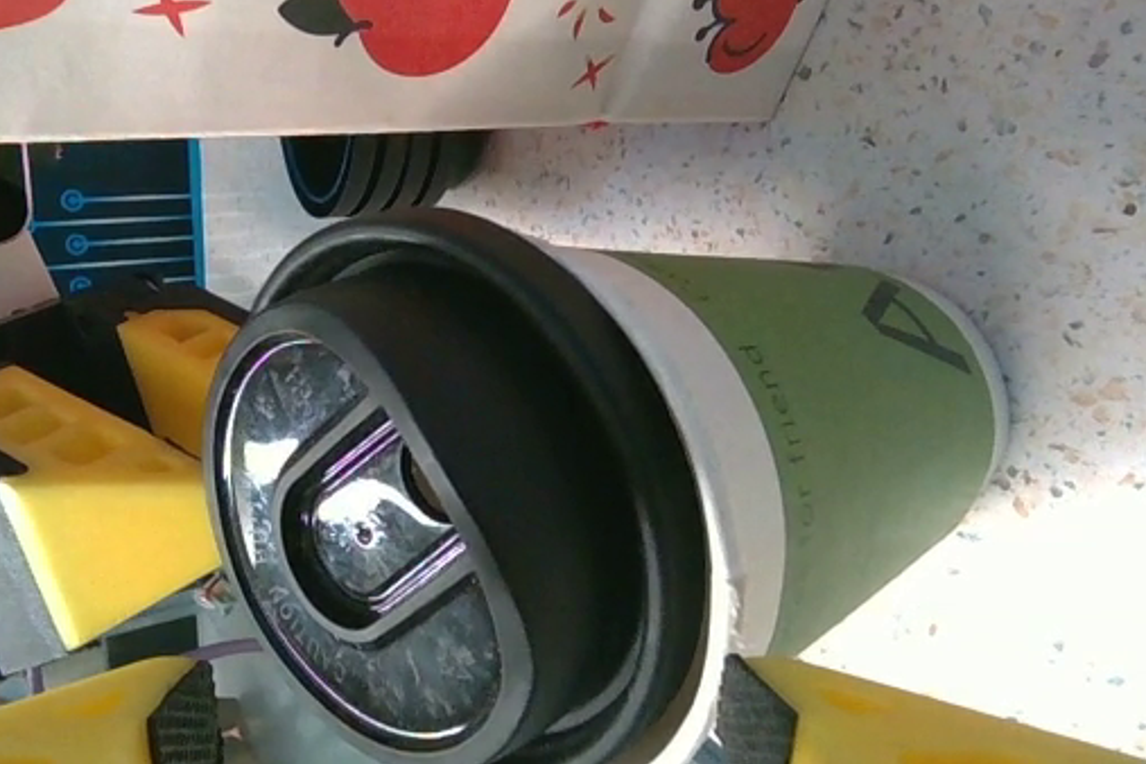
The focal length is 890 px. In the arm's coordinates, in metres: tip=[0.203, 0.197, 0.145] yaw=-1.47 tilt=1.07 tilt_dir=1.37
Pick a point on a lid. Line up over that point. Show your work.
Lid: pixel (478, 586)
Spot straight below the gripper: (654, 637)
Gap right in the picture ≈ -0.013 m
Gap up in the picture ≈ 0.005 m
Picture right, in the arm's axes = (cos(yaw), sin(yaw)) = (cos(-1.47), sin(-1.47)) = (0.101, -0.995)
Picture up, in the arm's axes = (-sin(yaw), cos(yaw)) = (0.995, 0.101)
Move = gap right × picture right + gap up × picture up = -0.013 × (0.101, -0.995) + 0.005 × (0.995, 0.101) = (0.004, 0.013) m
Target = tip + move = (0.203, 0.197) + (0.004, 0.013) = (0.207, 0.210) m
Distance to move = √(0.004² + 0.013²) = 0.014 m
Lined up before the move (within 0.02 m)? 0.014 < 0.02, so yes
